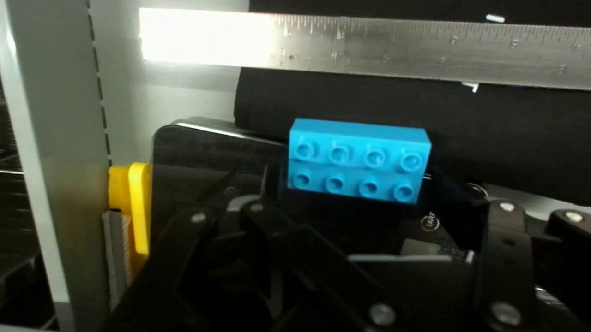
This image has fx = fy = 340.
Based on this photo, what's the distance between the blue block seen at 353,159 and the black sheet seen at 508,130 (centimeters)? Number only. 8.5
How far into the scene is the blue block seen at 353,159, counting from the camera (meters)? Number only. 0.155
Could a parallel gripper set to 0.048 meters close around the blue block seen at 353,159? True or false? true
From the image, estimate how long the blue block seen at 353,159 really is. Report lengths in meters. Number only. 0.063
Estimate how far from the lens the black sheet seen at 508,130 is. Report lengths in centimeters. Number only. 17.3
